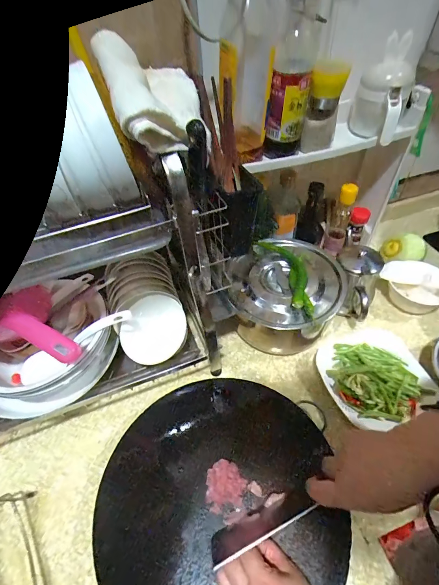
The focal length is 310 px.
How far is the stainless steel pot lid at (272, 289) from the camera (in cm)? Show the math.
Endpoints: (227, 288), (347, 287)
Physical span ≈ 22.8 cm
Apparent span = √((347 - 227)² + (288 - 287)²) = 120 px
Depth = focal length × physical span / apparent span = 310 × 22.8 / 120 = 58.9 cm
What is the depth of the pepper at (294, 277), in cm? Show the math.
Endpoints: (265, 241), (312, 318)
Physical span ≈ 17.1 cm
Apparent span = √((312 - 265)² + (318 - 241)²) = 90 px
Depth = focal length × physical span / apparent span = 310 × 17.1 / 90 = 58.9 cm
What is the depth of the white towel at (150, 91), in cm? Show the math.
Endpoints: (111, 30), (155, 154)
Physical span ≈ 13.9 cm
Apparent span = √((155 - 111)² + (154 - 30)²) = 132 px
Depth = focal length × physical span / apparent span = 310 × 13.9 / 132 = 32.6 cm
